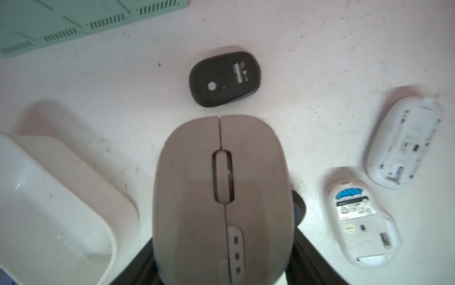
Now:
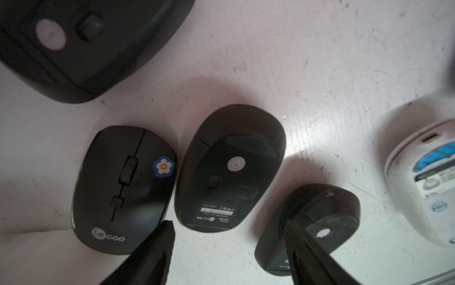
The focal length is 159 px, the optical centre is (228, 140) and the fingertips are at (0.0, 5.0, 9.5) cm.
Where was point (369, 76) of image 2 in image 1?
[322, 145]
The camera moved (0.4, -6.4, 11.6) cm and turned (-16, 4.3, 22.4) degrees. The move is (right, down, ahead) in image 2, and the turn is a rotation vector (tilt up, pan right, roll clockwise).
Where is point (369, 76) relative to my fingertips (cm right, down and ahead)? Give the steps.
Match in image 1: (322, 145)
Lens distortion: small
Without the rotation = (322, 145) rotated by (16, -4.3, -22.4) degrees = (298, 66)
Disparity in x = 298 − 369 = -71 px
Pixels from centre = 298 − 228 = 70 px
Depth = (focal length × move right − pixels from centre × move ahead) ÷ disparity = (159 × 0.4 − 70 × 11.6) ÷ (-71) = (63.6 − 812) ÷ (-71) = -748.4 ÷ (-71) = 10.5 cm
Right of the camera ≈ 9.3 cm
Down from the camera ≈ -3.9 cm
From the fingertips = (right, down, depth) − fingertips = (9.3, -3.9, 10.5) − (0.0, 5.0, 9.5) = (9.3, -8.9, 1.0) cm
Between the fingers? no
